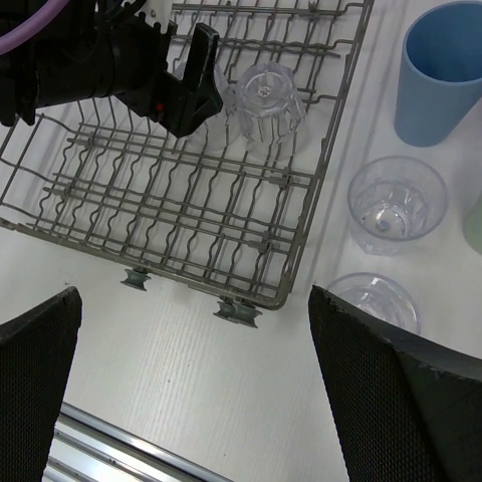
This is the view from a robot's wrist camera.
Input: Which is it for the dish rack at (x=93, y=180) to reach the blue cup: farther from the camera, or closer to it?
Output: closer
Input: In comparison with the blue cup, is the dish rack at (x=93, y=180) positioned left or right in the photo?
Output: left
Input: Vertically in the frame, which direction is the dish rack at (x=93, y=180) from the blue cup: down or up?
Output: down
